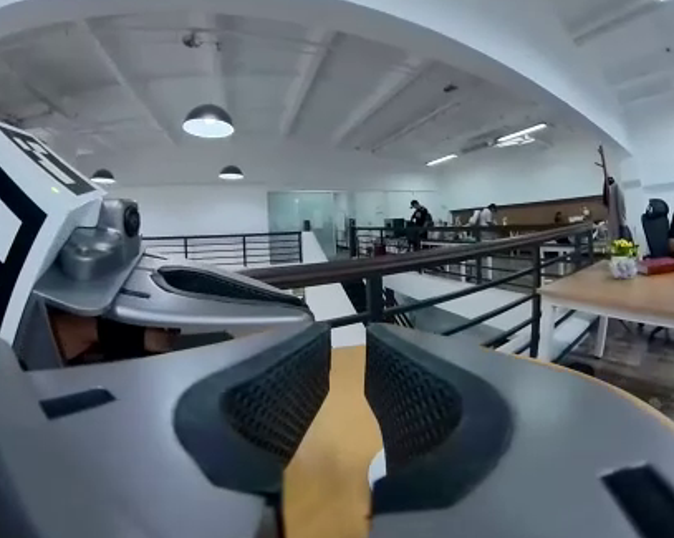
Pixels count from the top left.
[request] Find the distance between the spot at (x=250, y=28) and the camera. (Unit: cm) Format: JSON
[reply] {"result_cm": 175.1}
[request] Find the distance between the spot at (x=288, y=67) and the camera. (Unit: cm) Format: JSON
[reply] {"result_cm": 303.2}
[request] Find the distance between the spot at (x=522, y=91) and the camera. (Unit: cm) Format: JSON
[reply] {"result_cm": 138.0}
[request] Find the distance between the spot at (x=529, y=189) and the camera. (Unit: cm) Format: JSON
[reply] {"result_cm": 504.9}
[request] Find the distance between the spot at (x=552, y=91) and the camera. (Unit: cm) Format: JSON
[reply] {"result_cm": 132.5}
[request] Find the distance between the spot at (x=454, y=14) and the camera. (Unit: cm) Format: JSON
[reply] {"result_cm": 91.3}
